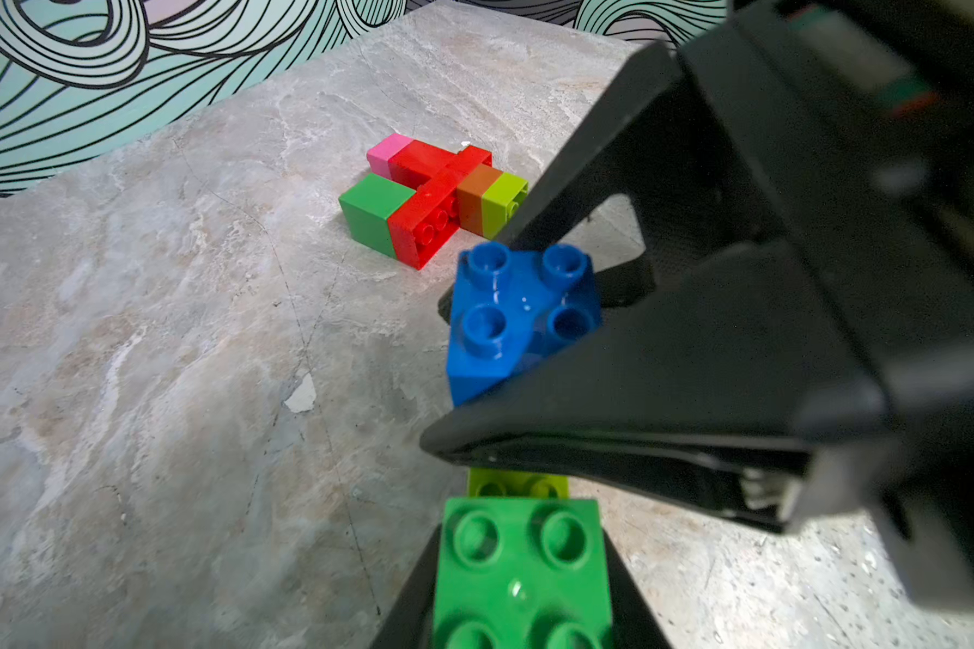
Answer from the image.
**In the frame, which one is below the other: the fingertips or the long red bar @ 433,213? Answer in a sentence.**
In the frame, the fingertips are below the long red bar @ 433,213.

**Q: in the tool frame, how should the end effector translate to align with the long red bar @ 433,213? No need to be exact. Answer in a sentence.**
The in-plane displacement between the gripper axis and the long red bar @ 433,213 amounts to 5 centimeters to the left and 4 centimeters up.

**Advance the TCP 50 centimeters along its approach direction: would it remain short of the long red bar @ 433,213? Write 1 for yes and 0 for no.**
0

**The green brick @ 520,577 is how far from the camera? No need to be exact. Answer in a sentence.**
The distance from the camera to the green brick @ 520,577 comes out to 6 centimeters.

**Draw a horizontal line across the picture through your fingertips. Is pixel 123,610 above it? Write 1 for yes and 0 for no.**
0.

